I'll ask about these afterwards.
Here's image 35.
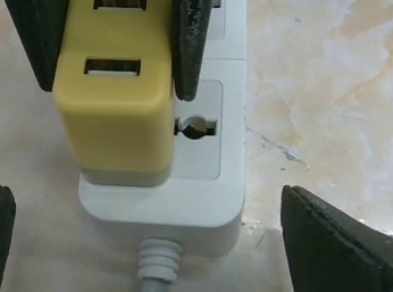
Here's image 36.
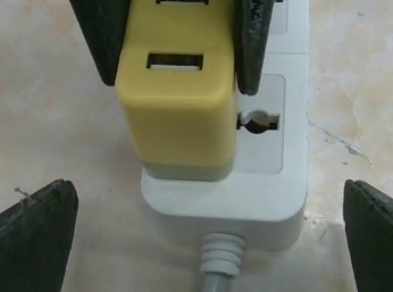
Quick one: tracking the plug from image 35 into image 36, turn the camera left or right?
Right
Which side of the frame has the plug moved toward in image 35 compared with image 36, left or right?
Left
